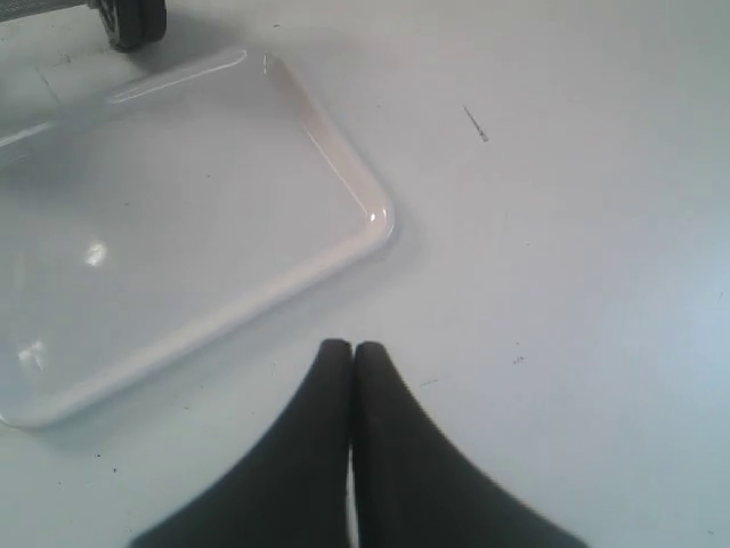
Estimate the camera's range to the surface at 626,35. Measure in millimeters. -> Roughly 540 mm from the viewpoint.
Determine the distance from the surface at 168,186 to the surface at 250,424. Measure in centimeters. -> Best guess: 18.7 cm.
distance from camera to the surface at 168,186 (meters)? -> Depth: 0.420 m.
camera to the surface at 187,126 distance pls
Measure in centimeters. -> Roughly 44.8 cm.
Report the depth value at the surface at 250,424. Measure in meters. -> The surface at 250,424 sits about 0.345 m away.
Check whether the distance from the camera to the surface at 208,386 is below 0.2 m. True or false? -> false
